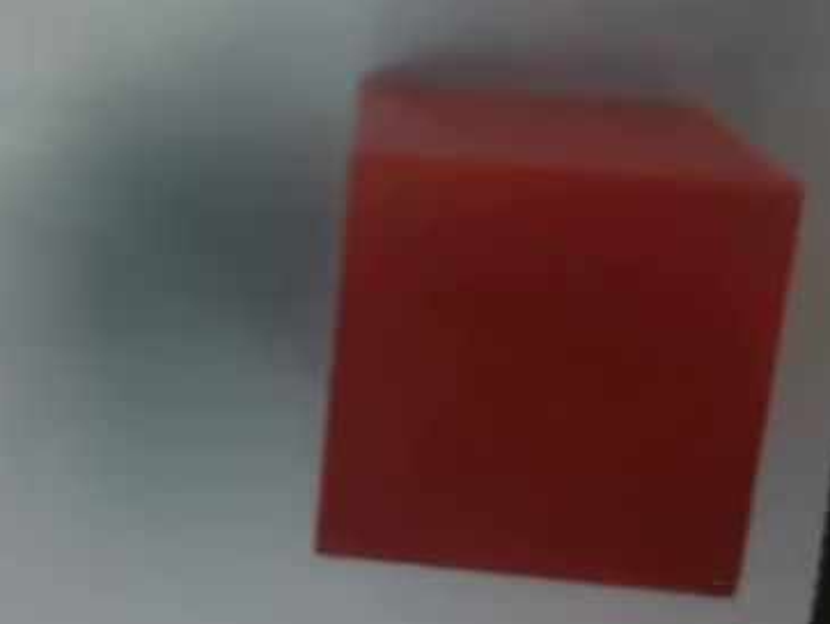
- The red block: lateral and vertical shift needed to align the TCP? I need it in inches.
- right 1 in, up 1 in
